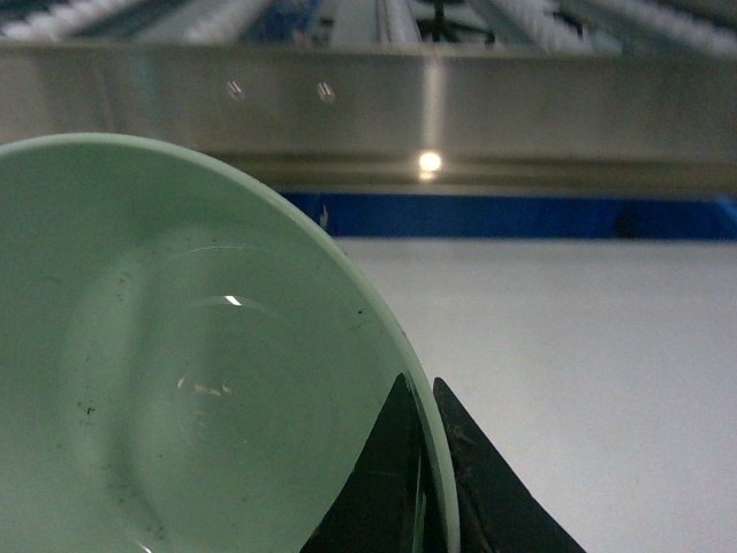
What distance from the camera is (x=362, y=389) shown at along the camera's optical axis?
0.331 feet

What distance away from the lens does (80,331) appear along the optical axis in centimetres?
11.6

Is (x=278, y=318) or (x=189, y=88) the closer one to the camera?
(x=278, y=318)

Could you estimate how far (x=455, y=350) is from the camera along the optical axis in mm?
365

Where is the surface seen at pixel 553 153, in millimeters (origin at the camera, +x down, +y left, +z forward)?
(-99, -130, 342)

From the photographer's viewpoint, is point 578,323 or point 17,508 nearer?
point 17,508

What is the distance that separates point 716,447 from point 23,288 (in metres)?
0.394

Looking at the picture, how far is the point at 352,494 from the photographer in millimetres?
65

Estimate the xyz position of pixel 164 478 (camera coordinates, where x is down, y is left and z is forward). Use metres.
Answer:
(0.051, 0.056, 0.120)

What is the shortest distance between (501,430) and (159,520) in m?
0.252

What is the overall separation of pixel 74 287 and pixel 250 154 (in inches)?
9.70

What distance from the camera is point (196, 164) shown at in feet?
0.243

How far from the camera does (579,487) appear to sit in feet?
0.974

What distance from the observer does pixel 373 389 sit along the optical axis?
9.9 cm

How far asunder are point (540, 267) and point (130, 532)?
0.385 meters

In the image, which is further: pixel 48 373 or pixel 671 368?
pixel 671 368

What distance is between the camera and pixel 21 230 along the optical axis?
0.314 ft
